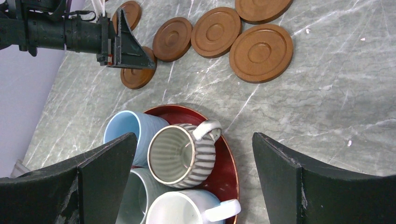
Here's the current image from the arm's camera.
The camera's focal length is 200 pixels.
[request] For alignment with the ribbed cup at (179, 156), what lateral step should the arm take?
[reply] Left: 3.3 cm
